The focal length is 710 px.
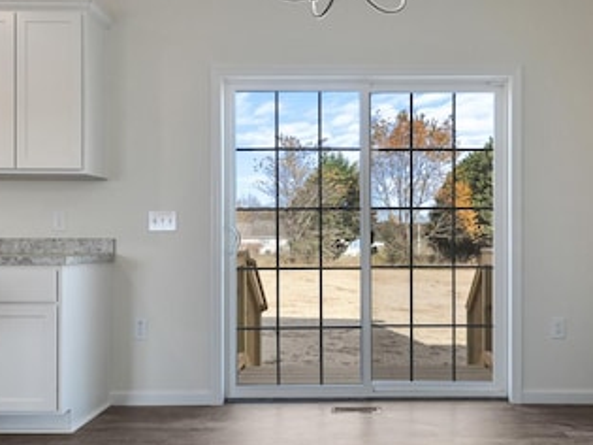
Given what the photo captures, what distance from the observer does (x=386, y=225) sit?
4326 mm

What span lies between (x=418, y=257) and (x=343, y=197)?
590 millimetres

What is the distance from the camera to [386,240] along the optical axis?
4.33 metres

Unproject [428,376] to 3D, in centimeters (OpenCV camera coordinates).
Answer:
(82, 94, 434)

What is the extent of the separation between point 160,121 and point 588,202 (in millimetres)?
2568

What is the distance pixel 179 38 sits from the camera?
4296mm

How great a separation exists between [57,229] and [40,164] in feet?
1.53

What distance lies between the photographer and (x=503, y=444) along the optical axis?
3317mm

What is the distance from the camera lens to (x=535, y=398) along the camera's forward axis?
409cm

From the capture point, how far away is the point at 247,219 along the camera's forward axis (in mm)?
4395

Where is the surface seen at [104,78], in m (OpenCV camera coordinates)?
(-1.11, -0.84, 4.31)

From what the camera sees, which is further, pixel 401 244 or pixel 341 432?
pixel 401 244

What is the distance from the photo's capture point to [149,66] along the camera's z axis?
4.31 meters

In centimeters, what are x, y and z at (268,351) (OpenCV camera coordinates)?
(-16, 79, 440)

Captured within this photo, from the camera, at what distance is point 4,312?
369cm

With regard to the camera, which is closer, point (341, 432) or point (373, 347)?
point (341, 432)

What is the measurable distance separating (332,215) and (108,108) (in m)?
1.46

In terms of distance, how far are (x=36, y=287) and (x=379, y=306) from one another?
1912 mm

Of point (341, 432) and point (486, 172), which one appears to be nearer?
point (341, 432)

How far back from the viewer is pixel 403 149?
433cm

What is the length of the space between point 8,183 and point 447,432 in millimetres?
2850
